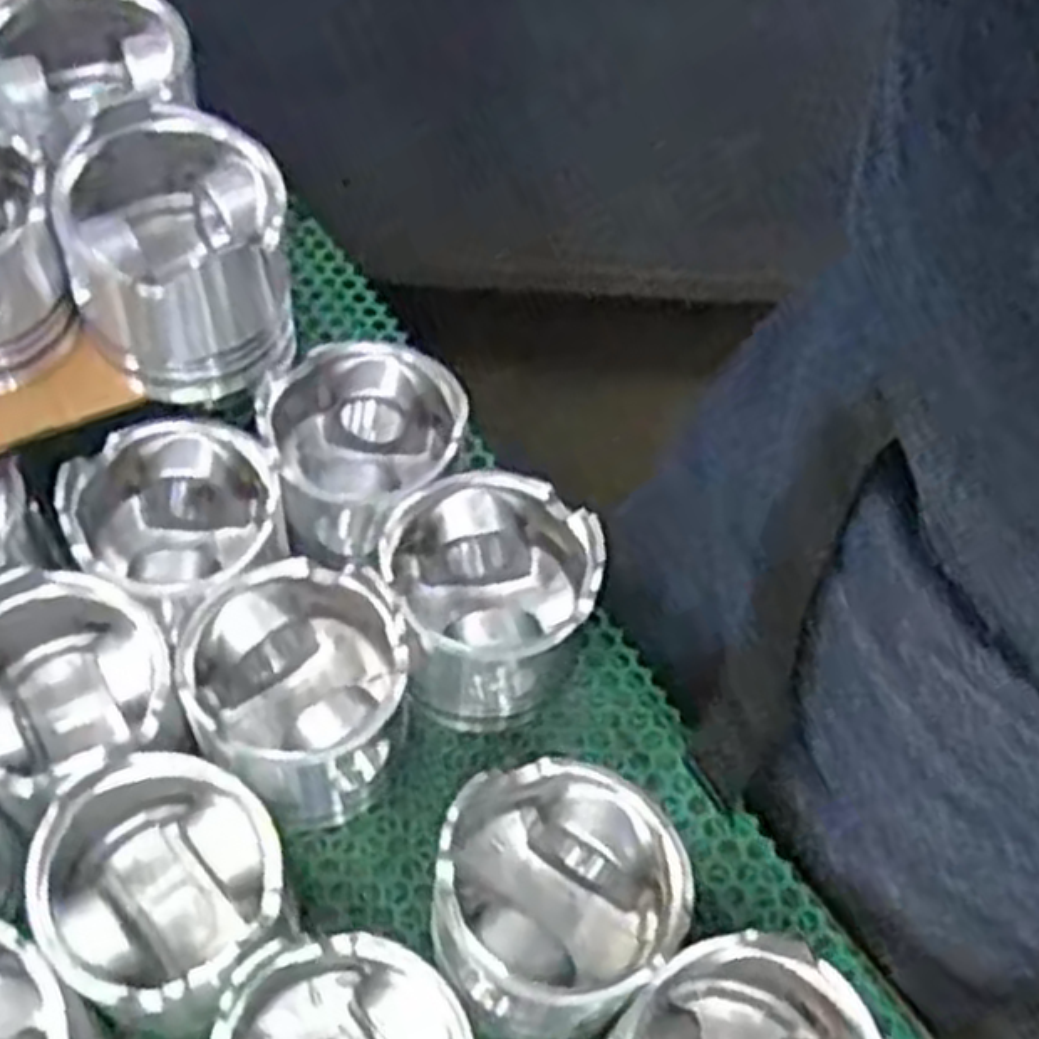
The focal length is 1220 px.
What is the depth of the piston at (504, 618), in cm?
54.6
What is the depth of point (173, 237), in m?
0.480
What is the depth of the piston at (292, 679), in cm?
52.0
